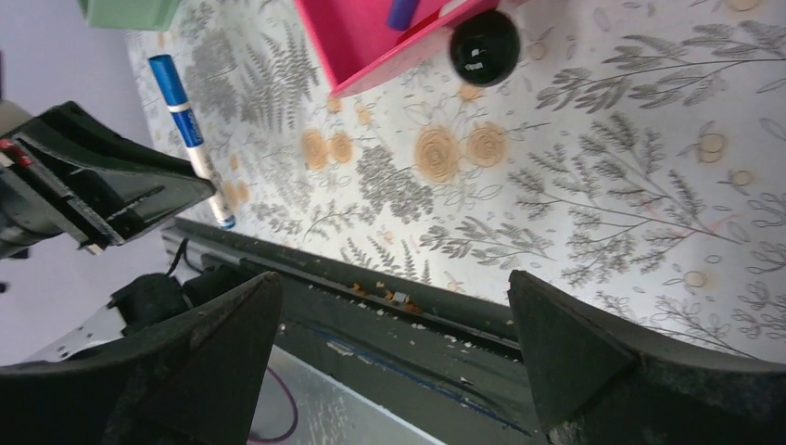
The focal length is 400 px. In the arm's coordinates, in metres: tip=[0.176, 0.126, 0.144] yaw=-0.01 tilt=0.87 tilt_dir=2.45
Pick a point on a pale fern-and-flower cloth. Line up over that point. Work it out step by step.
Pale fern-and-flower cloth: pixel (610, 189)
Going straight down, the gripper lands at: (550, 194)
Offset right in the picture ≈ 0.033 m
Offset up in the picture ≈ 0.009 m
Picture right, in the arm's axes = (cos(yaw), sin(yaw)) = (cos(-0.01), sin(-0.01)) = (1.000, -0.010)
Picture up, in the arm's axes = (-sin(yaw), cos(yaw)) = (0.010, 1.000)
Move = offset right * picture right + offset up * picture up = 0.033 * (1.000, -0.010) + 0.009 * (0.010, 1.000) = (0.033, 0.009) m
Goal = tip + move = (0.176, 0.126) + (0.033, 0.009) = (0.209, 0.135) m
Distance to move = sqrt(0.033^2 + 0.009^2) = 0.034 m
Lined up before moving (within 0.02 m)? 0.034 >= 0.02, so no
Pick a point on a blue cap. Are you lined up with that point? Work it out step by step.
Blue cap: pixel (162, 64)
Going straight down, the gripper lands at: (550, 194)
Offset right in the picture ≈ -0.215 m
Offset up in the picture ≈ 0.076 m
Picture right, in the arm's axes = (cos(yaw), sin(yaw)) = (cos(-0.01), sin(-0.01)) = (1.000, -0.010)
Picture up, in the arm's axes = (-sin(yaw), cos(yaw)) = (0.010, 1.000)
Move = offset right * picture right + offset up * picture up = -0.215 * (1.000, -0.010) + 0.076 * (0.010, 1.000) = (-0.214, 0.078) m
Goal = tip + move = (0.176, 0.126) + (-0.214, 0.078) = (-0.038, 0.204) m
Distance to move = sqrt((-0.214)^2 + 0.078^2) = 0.228 m
Lined up (within 0.02 m)? 0.228 >= 0.02, so no
